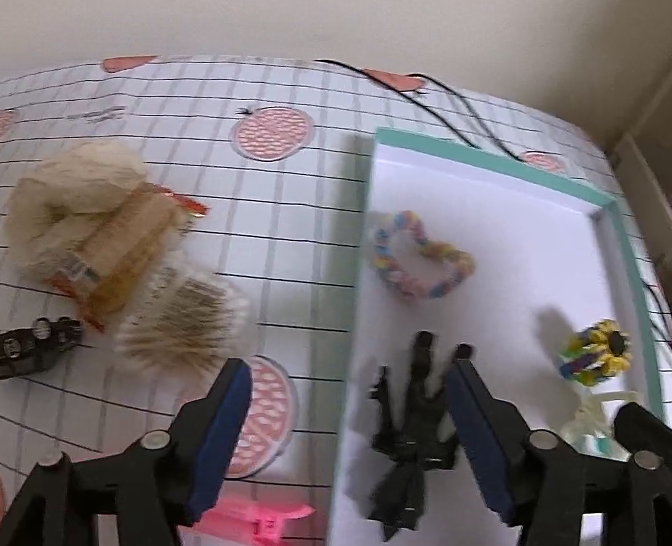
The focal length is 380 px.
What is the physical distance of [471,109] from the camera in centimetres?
34.5

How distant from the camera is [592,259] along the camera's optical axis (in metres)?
0.269

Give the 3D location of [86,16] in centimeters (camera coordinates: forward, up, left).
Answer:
(29.9, 30.2, 30.0)

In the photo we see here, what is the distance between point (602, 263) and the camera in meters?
0.269

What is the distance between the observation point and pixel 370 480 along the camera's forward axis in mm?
174

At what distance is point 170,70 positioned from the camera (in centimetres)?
31.9

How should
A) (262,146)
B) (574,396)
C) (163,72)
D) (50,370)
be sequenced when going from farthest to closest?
(163,72) → (262,146) → (574,396) → (50,370)

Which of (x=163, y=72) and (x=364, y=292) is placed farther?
(x=163, y=72)

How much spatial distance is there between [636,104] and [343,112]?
430mm

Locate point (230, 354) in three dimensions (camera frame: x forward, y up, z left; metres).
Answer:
(0.170, -0.038, 0.050)

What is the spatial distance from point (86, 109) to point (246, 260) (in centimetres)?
24.3

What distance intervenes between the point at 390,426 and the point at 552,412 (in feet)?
0.385

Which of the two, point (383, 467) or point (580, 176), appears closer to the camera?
point (383, 467)

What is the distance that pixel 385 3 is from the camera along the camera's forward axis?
1.058 feet

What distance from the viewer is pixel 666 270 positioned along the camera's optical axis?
13.02 inches

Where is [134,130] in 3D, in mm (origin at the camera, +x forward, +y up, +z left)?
(272, 119, 171)

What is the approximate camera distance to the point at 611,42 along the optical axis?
30.5 centimetres

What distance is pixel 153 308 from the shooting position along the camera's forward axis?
17.5cm

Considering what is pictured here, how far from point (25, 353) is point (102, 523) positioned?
99mm

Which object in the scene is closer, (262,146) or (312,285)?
(312,285)

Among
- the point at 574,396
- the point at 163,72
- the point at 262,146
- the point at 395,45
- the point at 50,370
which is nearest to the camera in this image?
the point at 50,370

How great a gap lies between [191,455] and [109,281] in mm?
151

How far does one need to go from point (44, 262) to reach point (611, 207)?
1.456ft
